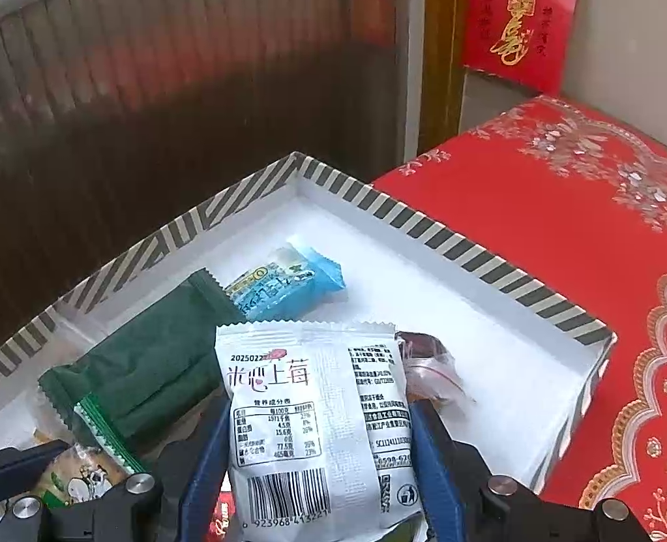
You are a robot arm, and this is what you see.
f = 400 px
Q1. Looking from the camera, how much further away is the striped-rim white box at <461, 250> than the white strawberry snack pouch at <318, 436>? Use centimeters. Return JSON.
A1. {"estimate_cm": 10.2}

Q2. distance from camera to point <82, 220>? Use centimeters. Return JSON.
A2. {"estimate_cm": 34.9}

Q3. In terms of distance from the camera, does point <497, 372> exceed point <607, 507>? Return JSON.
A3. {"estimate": true}

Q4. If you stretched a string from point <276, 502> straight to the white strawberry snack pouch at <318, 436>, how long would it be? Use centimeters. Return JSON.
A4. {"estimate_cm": 2.1}

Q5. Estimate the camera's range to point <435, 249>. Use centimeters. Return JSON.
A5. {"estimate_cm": 21.6}

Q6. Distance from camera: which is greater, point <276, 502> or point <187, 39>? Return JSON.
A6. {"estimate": "point <187, 39>"}

